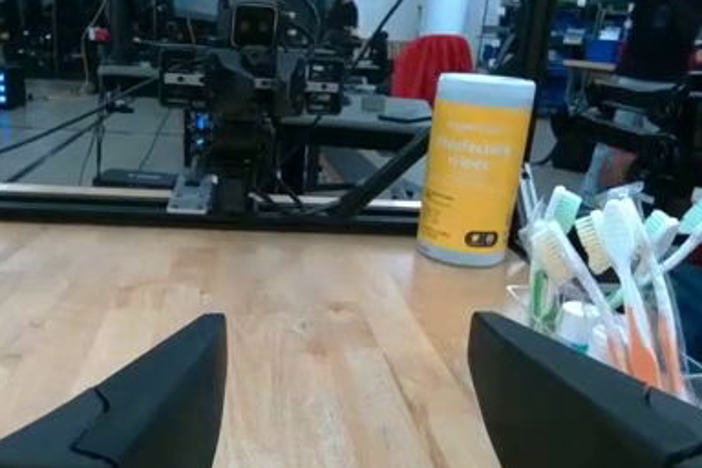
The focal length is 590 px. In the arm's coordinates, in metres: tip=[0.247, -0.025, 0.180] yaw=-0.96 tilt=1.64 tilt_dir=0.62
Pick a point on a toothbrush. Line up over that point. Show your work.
Toothbrush: pixel (554, 253)
Spot straight below the gripper: below the picture
Offset right in the picture ≈ 0.132 m
Offset up in the picture ≈ 0.198 m
Picture right, in the arm's axes = (cos(yaw), sin(yaw)) = (cos(-0.96), sin(-0.96)) = (0.574, -0.819)
Picture up, in the arm's axes = (-sin(yaw), cos(yaw)) = (0.819, 0.574)
Move = offset right · picture right + offset up · picture up = 0.132 · (0.574, -0.819) + 0.198 · (0.819, 0.574) = (0.238, 0.006) m
New position = tip + move = (0.247, -0.025) + (0.238, 0.006) = (0.485, -0.019) m
Distance to move = √(0.238² + 0.006²) = 0.238 m
Lined up already (within 0.02 m)? 0.238 ≥ 0.02, so no
